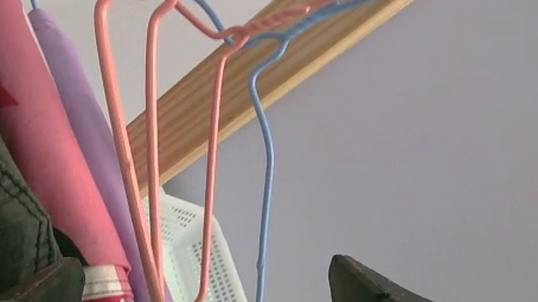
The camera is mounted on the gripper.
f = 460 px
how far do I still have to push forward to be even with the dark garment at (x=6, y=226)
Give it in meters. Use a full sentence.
The gripper's remaining advance to be level with the dark garment at (x=6, y=226) is 0.054 meters.
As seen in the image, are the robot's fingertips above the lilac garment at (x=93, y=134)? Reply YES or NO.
NO.
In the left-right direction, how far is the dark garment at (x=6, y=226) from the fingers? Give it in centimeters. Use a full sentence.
The off-center distance of the dark garment at (x=6, y=226) from the gripper centerline is 9.5 centimeters to the left.
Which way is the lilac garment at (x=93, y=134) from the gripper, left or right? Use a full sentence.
Measured against the claw, the lilac garment at (x=93, y=134) lies left.
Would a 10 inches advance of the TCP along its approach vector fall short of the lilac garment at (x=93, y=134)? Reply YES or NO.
NO.
